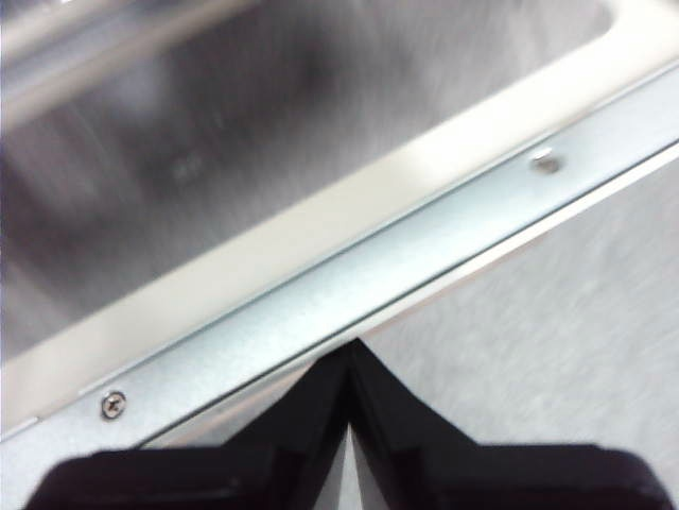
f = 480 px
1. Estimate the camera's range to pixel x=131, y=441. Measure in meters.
0.118 m
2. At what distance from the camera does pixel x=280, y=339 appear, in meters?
0.122 m
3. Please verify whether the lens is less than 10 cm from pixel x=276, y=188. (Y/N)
N
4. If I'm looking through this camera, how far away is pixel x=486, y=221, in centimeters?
12.4 cm
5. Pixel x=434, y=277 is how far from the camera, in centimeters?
12.1 cm
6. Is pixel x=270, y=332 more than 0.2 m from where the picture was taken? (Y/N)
N
